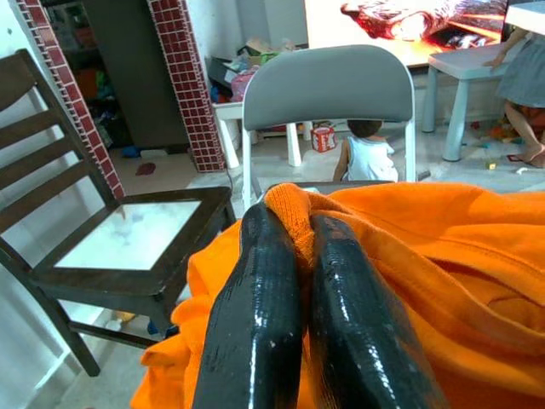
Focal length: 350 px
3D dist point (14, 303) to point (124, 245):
13.6 in
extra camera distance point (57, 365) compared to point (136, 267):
8.9 in
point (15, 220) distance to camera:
32.3 in
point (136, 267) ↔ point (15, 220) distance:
13.3 in
